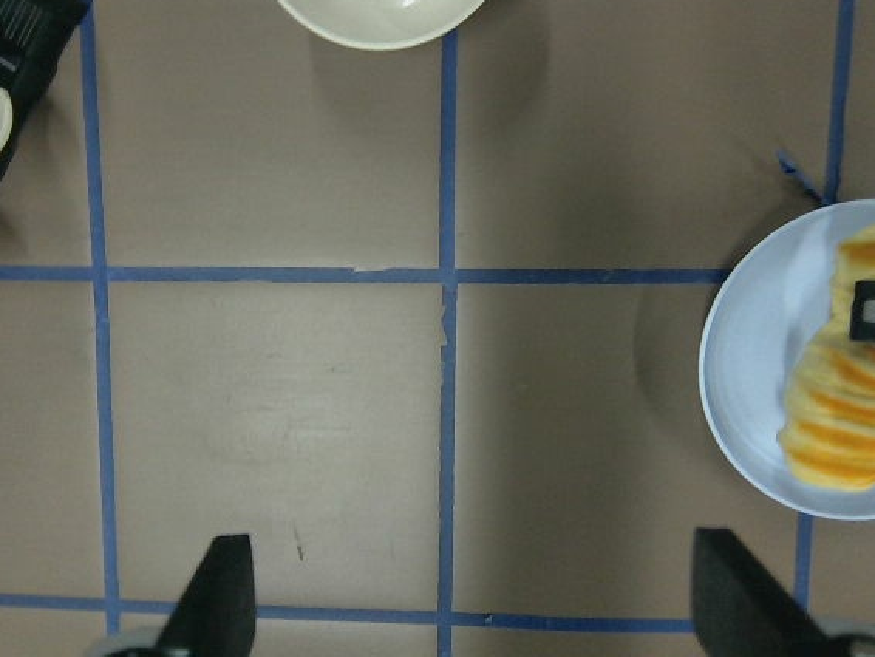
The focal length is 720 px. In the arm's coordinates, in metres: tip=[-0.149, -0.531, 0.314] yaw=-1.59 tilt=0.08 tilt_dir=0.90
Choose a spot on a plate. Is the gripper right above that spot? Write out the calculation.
Plate: at (770, 308)
Where the gripper would land: (463, 341)
Error right in the image ≈ 0.198 m
Error up in the image ≈ 0.020 m
Image right, in the arm's axes = (cos(yaw), sin(yaw)) = (cos(-1.59), sin(-1.59)) = (-0.019, -1.000)
Image up, in the arm's axes = (-sin(yaw), cos(yaw)) = (1.000, -0.019)
Move = error right · image right + error up · image up = 0.198 · (-0.019, -1.000) + 0.020 · (1.000, -0.019) = (0.016, -0.198) m
New position = tip + move = (-0.149, -0.531) + (0.016, -0.198) = (-0.133, -0.729) m
Distance to move = √(0.016² + (-0.198)²) = 0.199 m
Lined up (within 0.02 m)? 0.199 ≥ 0.02, so no
